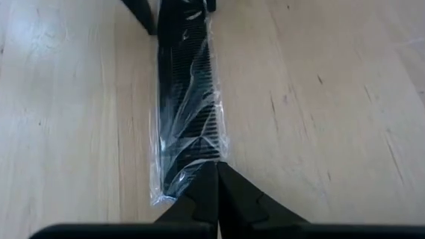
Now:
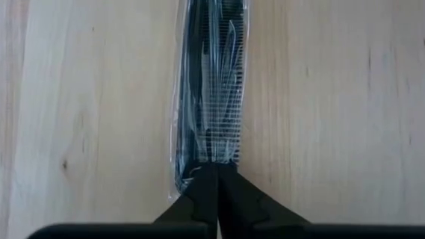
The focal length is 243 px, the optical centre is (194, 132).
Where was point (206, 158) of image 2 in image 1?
moved
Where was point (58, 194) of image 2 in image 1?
out of view
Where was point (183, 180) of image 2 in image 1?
on the gripper
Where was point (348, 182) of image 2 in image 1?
hidden
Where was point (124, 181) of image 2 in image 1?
out of view
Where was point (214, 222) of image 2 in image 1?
on the gripper
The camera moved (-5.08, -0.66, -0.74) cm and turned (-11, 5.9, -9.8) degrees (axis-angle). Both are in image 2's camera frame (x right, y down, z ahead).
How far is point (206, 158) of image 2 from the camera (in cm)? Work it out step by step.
Same point in image 1: it moved, so can't triangulate
Estimated depth ≈ 10.2 cm
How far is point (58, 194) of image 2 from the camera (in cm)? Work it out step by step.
Same point in image 1: out of view, so can't triangulate
Estimated depth ≈ 11.9 cm
